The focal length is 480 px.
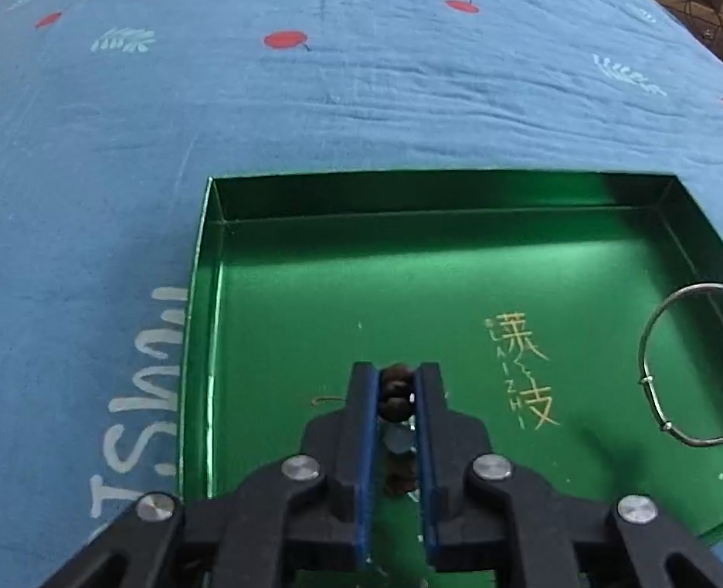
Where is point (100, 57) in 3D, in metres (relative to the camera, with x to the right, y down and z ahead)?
(-0.270, -0.229, 0.382)

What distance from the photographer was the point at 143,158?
28.9 cm

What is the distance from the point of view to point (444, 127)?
330mm

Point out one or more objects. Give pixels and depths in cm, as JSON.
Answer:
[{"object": "blue bedspread", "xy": [327, 40], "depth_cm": 40.5}, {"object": "green tray", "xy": [674, 226], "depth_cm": 27.0}]

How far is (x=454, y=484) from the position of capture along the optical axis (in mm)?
74

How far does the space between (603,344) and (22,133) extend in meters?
0.45

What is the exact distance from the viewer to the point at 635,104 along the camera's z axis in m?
0.40

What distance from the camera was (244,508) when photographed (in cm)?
6.8

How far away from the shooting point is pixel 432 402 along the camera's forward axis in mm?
100

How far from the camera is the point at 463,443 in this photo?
85 millimetres

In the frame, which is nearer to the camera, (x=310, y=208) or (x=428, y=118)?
(x=310, y=208)

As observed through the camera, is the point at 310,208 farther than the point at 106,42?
No

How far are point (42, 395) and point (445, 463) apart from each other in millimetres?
204

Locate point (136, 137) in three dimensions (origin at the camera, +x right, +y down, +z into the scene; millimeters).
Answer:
(-166, -109, 303)

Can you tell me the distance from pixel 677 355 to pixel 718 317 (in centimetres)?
5.3

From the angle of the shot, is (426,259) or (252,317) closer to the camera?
(252,317)

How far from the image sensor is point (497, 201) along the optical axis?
0.881 feet

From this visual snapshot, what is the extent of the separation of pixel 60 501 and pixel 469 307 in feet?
0.71
